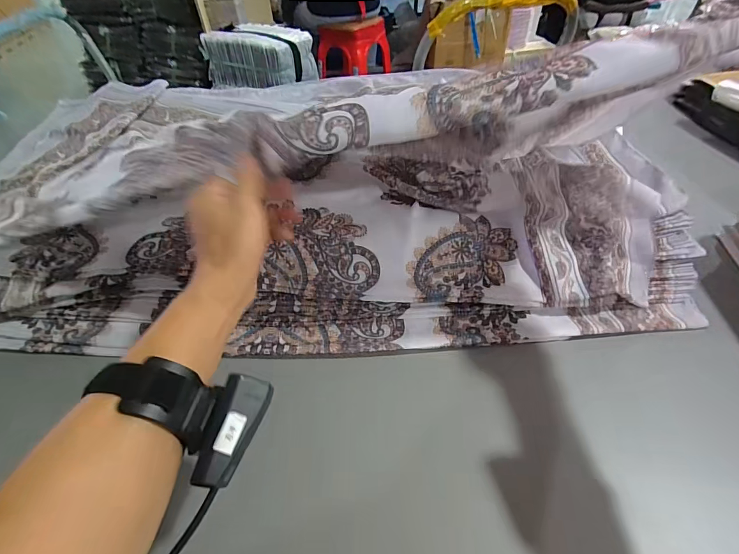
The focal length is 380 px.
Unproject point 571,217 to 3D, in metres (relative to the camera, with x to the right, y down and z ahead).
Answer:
(0.266, -0.078, 0.499)

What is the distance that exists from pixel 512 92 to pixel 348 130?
0.408 feet

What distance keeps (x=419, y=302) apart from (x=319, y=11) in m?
2.184

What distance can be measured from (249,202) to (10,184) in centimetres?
56.8

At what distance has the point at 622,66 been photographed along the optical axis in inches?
10.16

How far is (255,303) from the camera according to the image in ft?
1.640

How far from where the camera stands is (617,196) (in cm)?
45.4

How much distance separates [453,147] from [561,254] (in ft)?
0.682

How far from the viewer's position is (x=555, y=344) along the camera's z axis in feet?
1.497

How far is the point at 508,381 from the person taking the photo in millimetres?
434

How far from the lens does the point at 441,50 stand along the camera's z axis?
82.71 inches

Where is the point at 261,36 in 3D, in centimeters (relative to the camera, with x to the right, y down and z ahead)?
(-39.5, -88.0, 138.5)

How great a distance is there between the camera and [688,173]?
0.706 meters

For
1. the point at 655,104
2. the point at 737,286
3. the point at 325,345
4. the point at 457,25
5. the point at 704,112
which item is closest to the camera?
the point at 325,345

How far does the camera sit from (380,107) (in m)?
0.296

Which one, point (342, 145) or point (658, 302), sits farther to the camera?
point (658, 302)

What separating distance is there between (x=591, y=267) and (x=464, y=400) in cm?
23.3

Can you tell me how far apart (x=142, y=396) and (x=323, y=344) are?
0.251m

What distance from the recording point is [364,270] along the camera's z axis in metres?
0.503

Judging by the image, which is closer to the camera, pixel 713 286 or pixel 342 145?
pixel 342 145

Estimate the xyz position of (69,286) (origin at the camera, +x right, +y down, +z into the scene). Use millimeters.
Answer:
(-387, 12, 488)

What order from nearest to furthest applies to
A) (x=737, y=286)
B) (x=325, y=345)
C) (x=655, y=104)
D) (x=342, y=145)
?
(x=342, y=145), (x=325, y=345), (x=737, y=286), (x=655, y=104)

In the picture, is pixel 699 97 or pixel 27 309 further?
pixel 699 97
